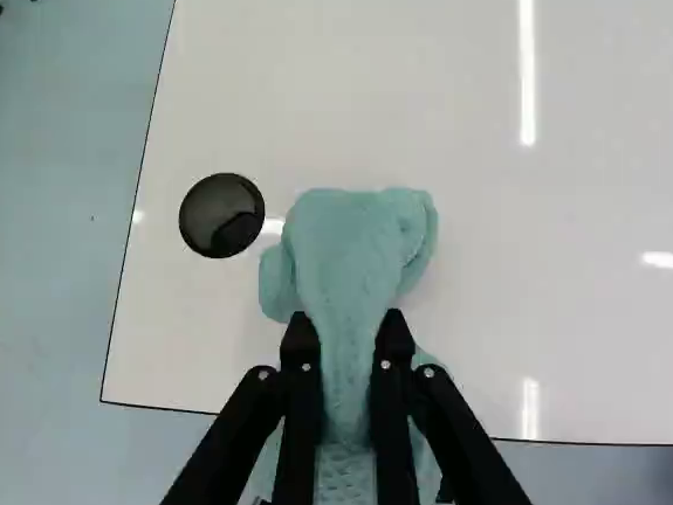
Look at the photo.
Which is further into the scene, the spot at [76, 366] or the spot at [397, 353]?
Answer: the spot at [76, 366]
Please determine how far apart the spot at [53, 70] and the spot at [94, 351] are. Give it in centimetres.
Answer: around 134.1 cm
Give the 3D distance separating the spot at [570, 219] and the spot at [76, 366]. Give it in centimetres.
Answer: around 149.3 cm
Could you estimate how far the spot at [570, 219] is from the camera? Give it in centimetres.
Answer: around 25.4 cm
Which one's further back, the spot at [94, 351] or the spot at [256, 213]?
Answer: the spot at [94, 351]
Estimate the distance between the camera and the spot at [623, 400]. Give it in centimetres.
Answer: around 22.4 cm
